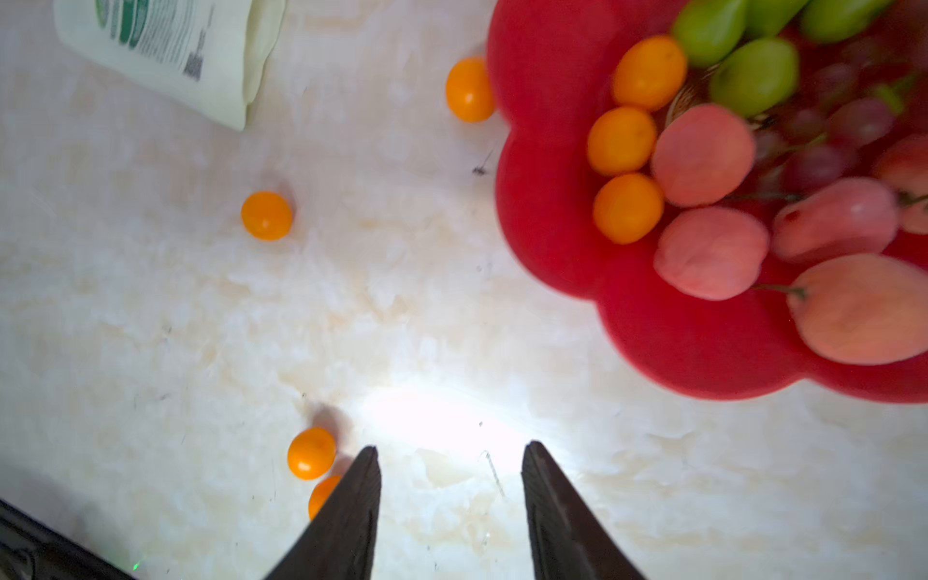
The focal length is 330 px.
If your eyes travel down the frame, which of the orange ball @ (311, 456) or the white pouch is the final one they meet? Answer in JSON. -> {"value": "the orange ball"}
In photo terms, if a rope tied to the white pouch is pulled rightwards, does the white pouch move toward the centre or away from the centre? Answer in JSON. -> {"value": "toward the centre"}
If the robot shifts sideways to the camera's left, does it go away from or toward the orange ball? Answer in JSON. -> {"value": "toward"}
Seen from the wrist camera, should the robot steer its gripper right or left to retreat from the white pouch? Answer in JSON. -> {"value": "right"}
